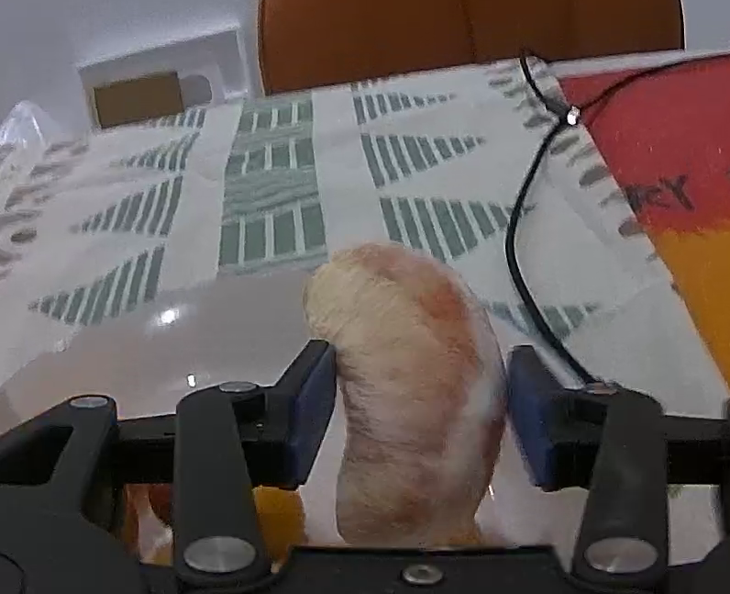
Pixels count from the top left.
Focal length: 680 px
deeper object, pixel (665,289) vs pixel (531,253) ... pixel (531,253)
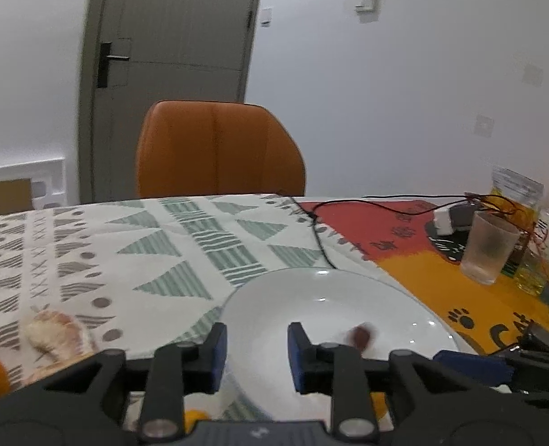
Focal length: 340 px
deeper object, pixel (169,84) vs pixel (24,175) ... pixel (169,84)
